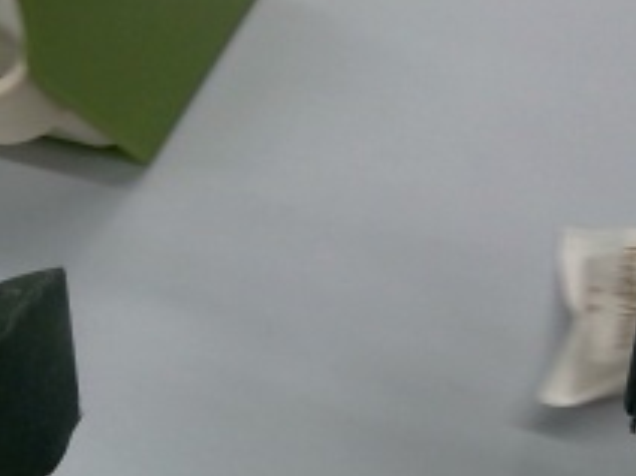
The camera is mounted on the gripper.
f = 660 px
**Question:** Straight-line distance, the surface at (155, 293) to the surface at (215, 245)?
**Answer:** 25 mm

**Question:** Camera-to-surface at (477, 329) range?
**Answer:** 190 mm

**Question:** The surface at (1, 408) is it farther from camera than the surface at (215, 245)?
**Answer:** no

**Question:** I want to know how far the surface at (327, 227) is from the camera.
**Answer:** 217 mm

